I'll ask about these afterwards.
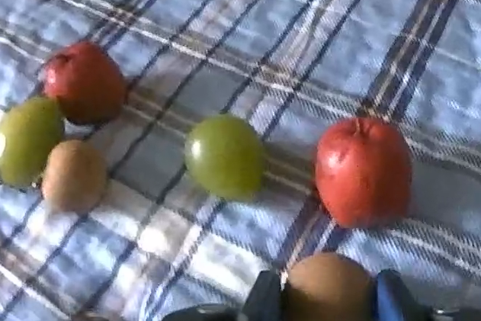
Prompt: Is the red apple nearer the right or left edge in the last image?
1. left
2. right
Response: 2

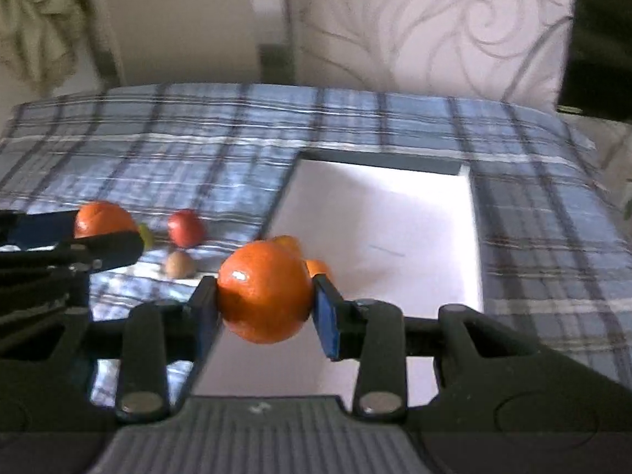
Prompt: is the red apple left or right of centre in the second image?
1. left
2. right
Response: 1

